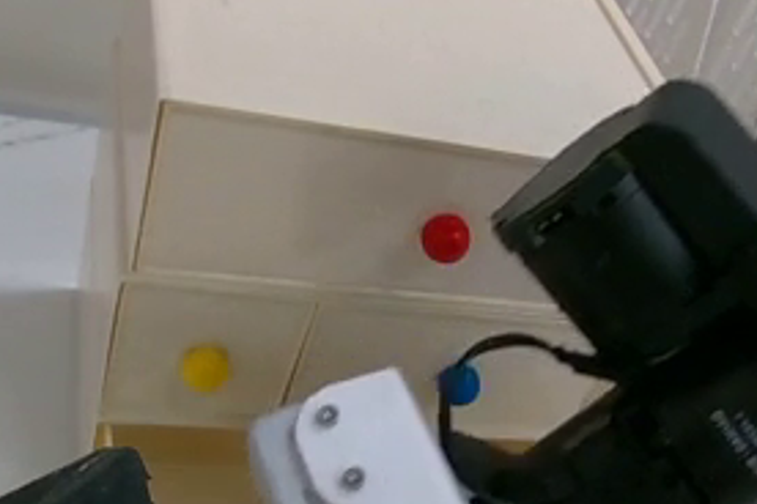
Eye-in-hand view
1. Which horizontal direction does the drawer box seen at (x=256, y=330) take toward the red knob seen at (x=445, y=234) in this image, right or left?
right
2. Looking at the gripper camera image, is the drawer box seen at (x=256, y=330) wider than 13 cm? Return a boolean.
false
3. Which direction on screen, down or up, brings the red knob to the drawer box seen at (x=256, y=330)?
down
